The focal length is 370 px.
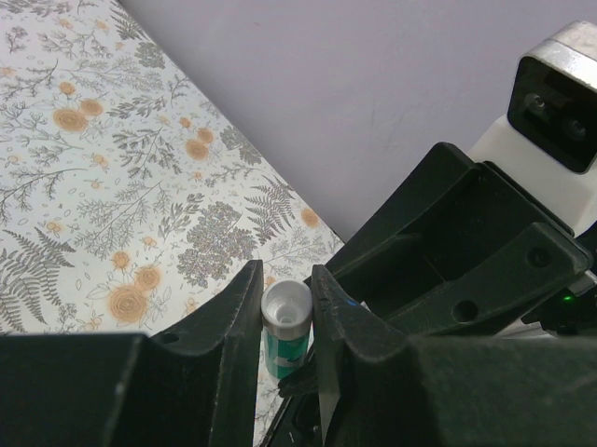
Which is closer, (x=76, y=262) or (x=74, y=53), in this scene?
(x=76, y=262)

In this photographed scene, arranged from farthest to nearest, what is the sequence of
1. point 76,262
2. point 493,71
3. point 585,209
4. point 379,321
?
point 493,71 > point 76,262 > point 585,209 > point 379,321

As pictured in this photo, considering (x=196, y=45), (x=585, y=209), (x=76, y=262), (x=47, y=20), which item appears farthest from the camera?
(x=196, y=45)

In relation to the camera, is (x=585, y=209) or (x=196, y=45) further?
(x=196, y=45)

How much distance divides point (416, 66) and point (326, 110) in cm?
15.8

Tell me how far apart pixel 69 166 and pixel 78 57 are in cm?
20.0

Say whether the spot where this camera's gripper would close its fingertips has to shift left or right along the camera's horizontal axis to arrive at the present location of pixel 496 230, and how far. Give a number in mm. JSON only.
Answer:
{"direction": "right", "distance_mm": 91}

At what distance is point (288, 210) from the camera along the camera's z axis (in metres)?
0.668

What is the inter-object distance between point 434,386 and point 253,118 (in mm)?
703

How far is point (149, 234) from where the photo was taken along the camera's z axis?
19.05 inches

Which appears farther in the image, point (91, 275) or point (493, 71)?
point (493, 71)

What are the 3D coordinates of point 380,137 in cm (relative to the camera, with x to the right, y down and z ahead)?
(14.9, -15.0, 61.0)

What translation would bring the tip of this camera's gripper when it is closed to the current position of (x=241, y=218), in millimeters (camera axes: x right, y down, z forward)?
(-79, -32, 442)

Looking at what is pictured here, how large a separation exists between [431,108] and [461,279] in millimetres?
477

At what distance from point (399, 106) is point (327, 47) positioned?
0.146m

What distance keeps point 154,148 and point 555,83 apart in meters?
0.521

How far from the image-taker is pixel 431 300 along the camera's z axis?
14.8 cm

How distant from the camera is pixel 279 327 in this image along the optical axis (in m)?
0.126

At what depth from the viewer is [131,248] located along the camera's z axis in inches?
18.11

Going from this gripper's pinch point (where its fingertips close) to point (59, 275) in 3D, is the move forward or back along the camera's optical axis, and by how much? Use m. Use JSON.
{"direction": "forward", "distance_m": 0.248}

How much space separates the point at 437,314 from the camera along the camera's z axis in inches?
5.72

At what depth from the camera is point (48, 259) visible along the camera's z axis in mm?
398

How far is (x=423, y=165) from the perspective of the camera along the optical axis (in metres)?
0.169

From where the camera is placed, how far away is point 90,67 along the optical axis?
54.7 cm

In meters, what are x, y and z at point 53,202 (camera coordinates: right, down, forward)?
(-0.281, -0.029, 0.428)

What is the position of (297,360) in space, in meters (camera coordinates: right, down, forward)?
(0.002, 0.054, 0.147)

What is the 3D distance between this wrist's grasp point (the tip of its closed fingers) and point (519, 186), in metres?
0.109
